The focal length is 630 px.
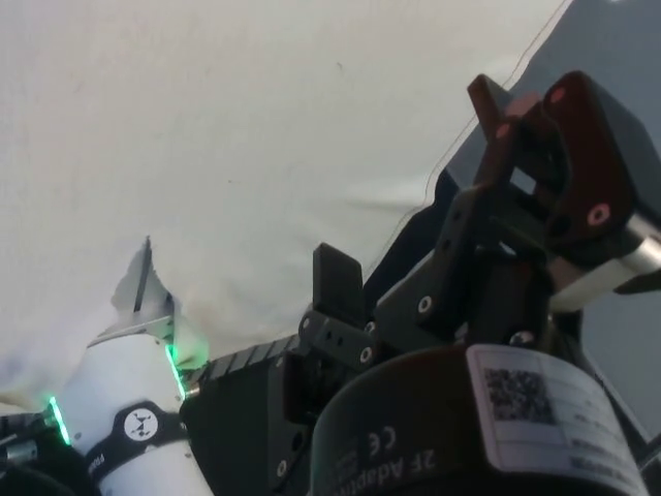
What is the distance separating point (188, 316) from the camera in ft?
2.786

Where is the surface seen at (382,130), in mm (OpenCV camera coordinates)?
(56, -144, 705)

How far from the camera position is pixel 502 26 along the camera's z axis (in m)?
0.653

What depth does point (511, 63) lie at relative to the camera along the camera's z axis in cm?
72.2

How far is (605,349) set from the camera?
1448 millimetres

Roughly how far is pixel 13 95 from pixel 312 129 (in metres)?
0.284

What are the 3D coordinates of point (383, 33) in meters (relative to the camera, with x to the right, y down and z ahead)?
(0.046, -0.203, 0.568)

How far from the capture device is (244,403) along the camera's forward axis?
3.823ft

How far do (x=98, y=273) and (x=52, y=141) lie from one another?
20.9cm

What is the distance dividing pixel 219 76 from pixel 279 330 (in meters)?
0.626

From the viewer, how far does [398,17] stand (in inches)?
22.04

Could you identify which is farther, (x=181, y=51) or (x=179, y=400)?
(x=179, y=400)

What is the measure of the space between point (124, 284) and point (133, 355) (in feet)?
0.363

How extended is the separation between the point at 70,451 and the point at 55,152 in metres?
0.489

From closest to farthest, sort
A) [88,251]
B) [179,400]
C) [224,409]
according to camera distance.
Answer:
[88,251] < [179,400] < [224,409]

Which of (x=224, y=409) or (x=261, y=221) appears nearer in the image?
(x=261, y=221)

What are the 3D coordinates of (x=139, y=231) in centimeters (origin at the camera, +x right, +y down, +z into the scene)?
(-19.4, -2.8, 63.5)

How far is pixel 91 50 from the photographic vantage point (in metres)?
0.431

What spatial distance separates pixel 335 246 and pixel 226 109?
0.384 m

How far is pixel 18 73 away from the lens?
0.417 m

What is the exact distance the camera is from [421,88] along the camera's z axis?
2.206ft

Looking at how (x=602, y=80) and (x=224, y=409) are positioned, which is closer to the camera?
(x=224, y=409)

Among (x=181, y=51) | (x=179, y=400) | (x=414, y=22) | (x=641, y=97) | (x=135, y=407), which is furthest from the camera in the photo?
(x=641, y=97)
